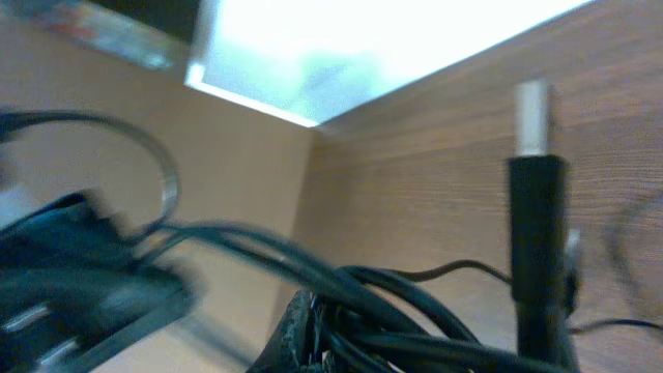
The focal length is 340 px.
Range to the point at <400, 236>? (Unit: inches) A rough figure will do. 22
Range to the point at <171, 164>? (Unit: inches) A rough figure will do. 35
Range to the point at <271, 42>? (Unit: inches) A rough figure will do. 24
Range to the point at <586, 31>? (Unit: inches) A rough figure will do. 15
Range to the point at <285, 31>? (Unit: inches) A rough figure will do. 22
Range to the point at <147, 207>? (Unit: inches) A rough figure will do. 33
